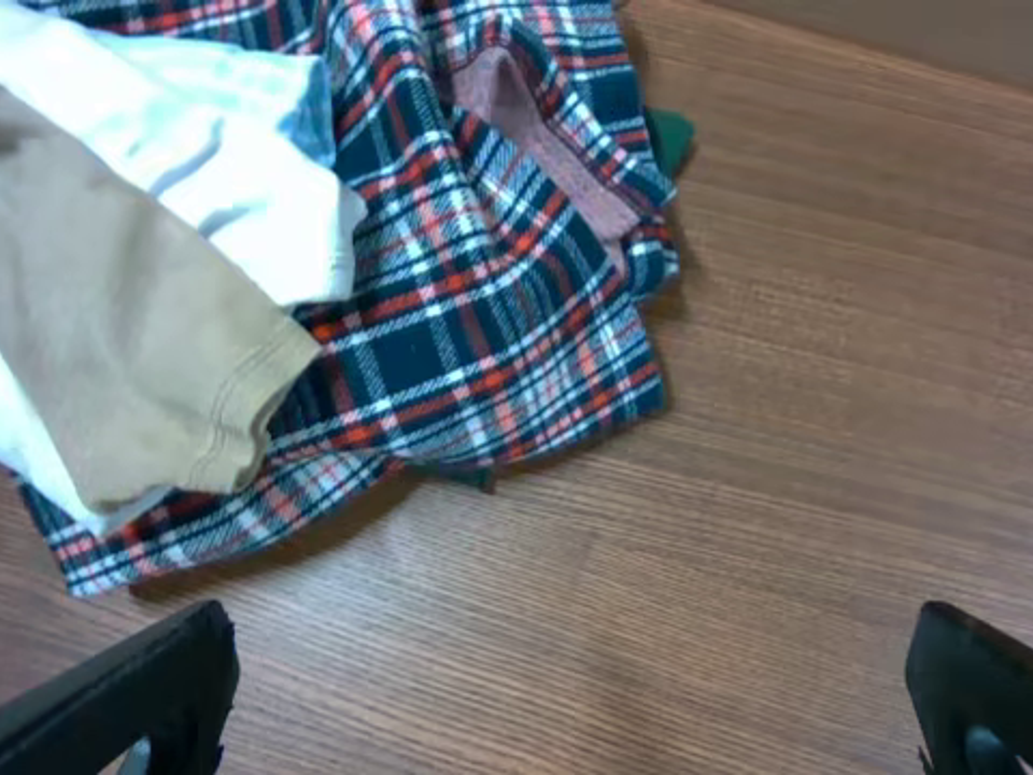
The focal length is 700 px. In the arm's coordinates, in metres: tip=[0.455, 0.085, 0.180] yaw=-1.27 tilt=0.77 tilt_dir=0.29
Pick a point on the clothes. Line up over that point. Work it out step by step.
Clothes: pixel (82, 302)
Going straight down, the gripper lands at: (572, 624)
Gap right in the picture ≈ -0.147 m
Gap up in the picture ≈ 0.091 m
Picture right, in the arm's axes = (cos(yaw), sin(yaw)) = (cos(-1.27), sin(-1.27)) = (0.296, -0.955)
Picture up, in the arm's axes = (-sin(yaw), cos(yaw)) = (0.955, 0.296)
Move = gap right * picture right + gap up * picture up = -0.147 * (0.296, -0.955) + 0.091 * (0.955, 0.296) = (0.043, 0.167) m
Goal = tip + move = (0.455, 0.085) + (0.043, 0.167) = (0.498, 0.252) m
Distance to move = sqrt(0.043^2 + 0.167^2) = 0.172 m
Lined up before moving (within 0.02 m)? 0.172 >= 0.02, so no
